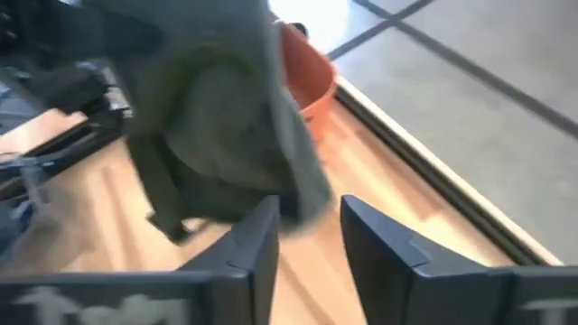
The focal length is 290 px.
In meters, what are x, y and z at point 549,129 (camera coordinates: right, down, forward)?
(1.312, -0.164, 1.452)

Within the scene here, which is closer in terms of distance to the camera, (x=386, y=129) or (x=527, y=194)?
(x=386, y=129)

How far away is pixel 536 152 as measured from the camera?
1.40m

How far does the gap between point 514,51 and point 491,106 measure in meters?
0.47

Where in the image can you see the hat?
(218,135)

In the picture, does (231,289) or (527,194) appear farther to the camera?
(527,194)

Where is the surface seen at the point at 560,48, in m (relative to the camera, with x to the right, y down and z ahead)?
(1.591, -0.664, 1.695)

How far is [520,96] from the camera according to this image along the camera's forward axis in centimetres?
158.2

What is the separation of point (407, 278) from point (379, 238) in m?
0.01

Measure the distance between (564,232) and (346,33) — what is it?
1.65 m

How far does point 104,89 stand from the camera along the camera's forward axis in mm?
508

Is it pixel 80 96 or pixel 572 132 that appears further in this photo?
pixel 572 132

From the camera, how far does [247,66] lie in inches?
5.99

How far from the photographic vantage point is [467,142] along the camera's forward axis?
1.49 metres

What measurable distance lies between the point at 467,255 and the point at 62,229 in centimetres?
61.8

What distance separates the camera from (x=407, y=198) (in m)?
0.43

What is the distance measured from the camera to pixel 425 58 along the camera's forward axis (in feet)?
6.01

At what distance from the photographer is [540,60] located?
1675 millimetres
